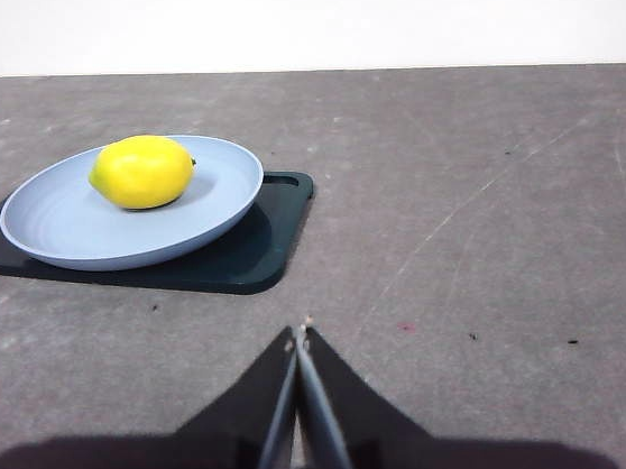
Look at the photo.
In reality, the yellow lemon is 3.0 inches wide.
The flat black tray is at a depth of 13.9 inches.
